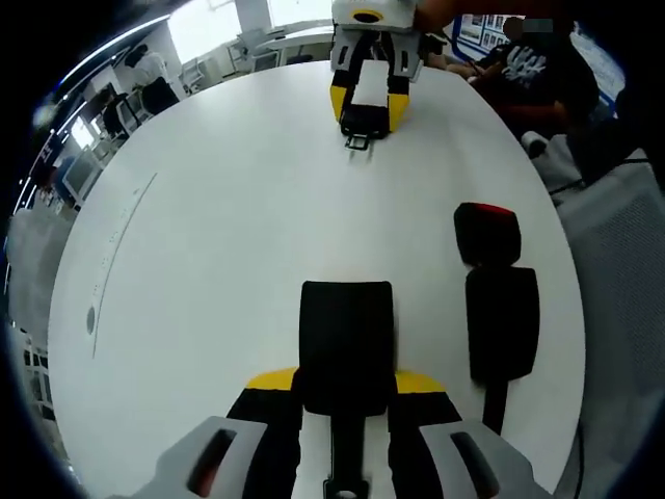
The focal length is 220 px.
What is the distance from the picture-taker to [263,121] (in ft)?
0.821

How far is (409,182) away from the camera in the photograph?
0.186 m

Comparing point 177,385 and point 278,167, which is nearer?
point 177,385

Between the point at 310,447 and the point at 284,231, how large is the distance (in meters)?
0.163

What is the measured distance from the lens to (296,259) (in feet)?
0.532

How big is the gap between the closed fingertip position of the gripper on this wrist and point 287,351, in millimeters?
45

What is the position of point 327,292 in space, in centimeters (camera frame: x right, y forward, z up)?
(-0.7, 10.9, -1.4)

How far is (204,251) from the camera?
17.1cm

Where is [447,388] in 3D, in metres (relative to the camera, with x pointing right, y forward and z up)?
(0.071, 0.119, -0.083)

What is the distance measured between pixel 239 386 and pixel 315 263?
0.351 ft

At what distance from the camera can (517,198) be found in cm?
17.7

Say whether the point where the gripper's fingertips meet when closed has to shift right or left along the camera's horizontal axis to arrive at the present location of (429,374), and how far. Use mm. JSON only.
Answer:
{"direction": "right", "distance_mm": 54}

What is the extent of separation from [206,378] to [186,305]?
6.4 cm

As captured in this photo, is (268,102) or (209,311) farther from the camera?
(268,102)

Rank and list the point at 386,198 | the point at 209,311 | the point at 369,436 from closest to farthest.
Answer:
the point at 369,436, the point at 209,311, the point at 386,198

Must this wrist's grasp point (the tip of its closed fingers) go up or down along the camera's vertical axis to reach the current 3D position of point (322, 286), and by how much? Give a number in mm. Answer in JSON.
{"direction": "up", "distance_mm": 48}

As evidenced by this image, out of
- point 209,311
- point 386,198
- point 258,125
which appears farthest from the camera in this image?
point 258,125

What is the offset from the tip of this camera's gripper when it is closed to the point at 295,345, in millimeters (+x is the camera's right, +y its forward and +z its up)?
(-34, 22, 5)

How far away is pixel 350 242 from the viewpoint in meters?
0.165

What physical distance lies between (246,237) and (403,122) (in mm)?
229

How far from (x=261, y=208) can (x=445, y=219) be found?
16.0 centimetres

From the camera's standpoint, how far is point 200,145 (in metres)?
0.247

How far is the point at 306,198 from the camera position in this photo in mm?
184

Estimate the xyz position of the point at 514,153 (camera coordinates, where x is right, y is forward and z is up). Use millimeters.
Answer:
(244, 209, 157)

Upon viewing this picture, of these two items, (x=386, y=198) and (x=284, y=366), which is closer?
(x=284, y=366)

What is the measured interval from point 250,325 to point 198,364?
2.30 inches

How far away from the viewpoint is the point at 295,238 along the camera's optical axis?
169 millimetres
